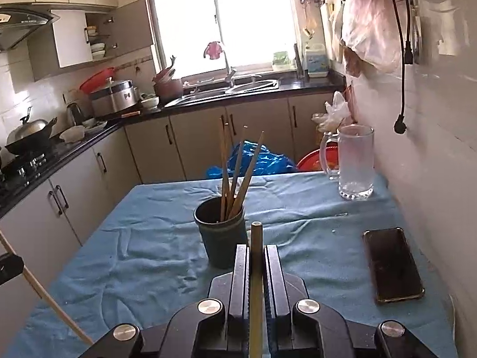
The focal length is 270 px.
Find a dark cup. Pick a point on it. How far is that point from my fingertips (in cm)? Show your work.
Where the fingertips would meet: pixel (253, 256), depth ≈ 12.9 cm
Dark cup: pixel (220, 238), depth ≈ 41.5 cm
Ahead = object depth − fingertip depth = 41.5 − 12.9 = 28.6 cm
Right of the fingertips ≈ -4.8 cm
Down from the fingertips ≈ 5.2 cm
Total distance = √(ahead² + right² + down²) = √(28.6² + (-4.8)² + 5.2²) = 29.5 cm
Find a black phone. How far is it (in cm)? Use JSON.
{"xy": [395, 274], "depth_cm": 35.8}
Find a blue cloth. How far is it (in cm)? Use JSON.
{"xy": [141, 266], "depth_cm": 47.3}
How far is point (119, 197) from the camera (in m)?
1.585
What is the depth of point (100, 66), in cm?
199.5
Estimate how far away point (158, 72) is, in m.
2.031
